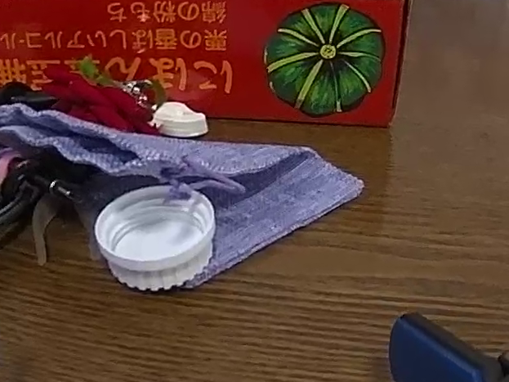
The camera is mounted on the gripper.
In the photo, the white jar lid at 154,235 appears, relative to the purple cloth pouch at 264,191, more to the left.
In image terms, the vertical direction the purple cloth pouch must move to reach the box at 195,10 is up.
The vertical direction in the picture that takes the white jar lid to the box at 195,10 is up.
